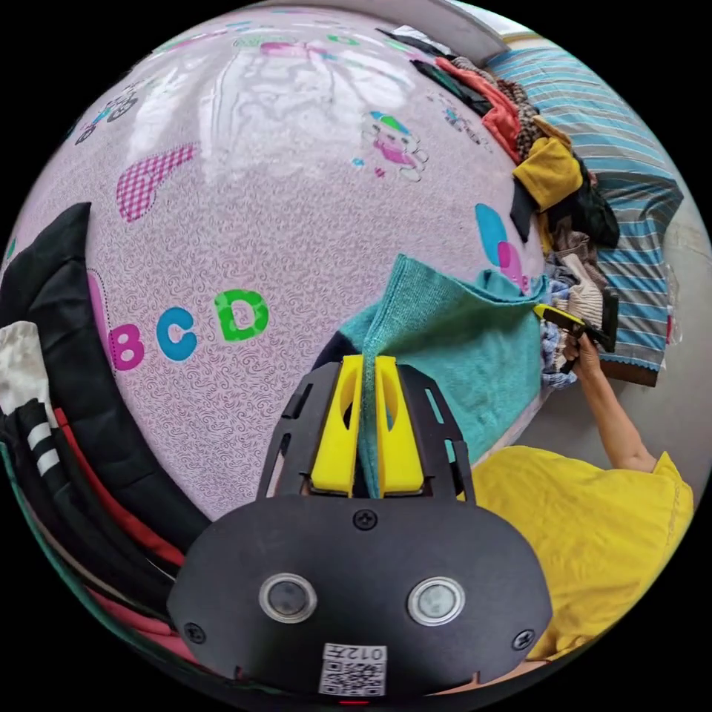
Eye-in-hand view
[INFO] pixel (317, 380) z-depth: 0.102 metres
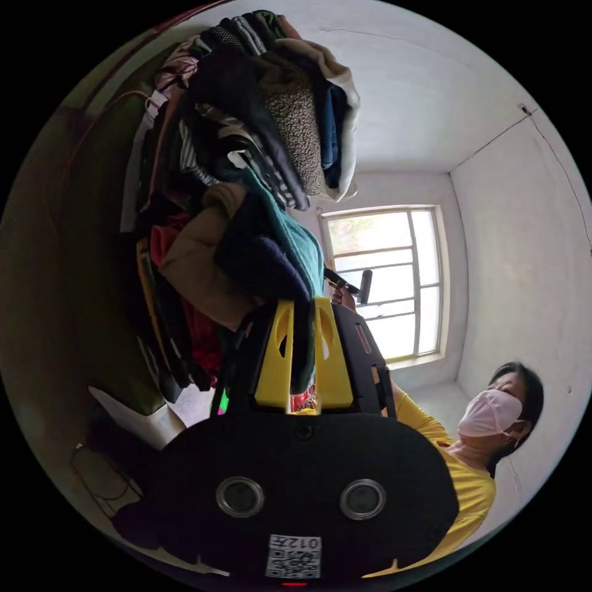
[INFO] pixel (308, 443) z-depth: 0.043 metres
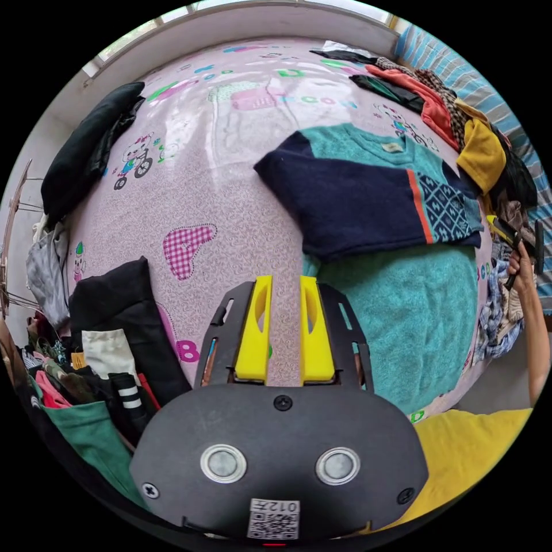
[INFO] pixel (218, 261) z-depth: 0.192 metres
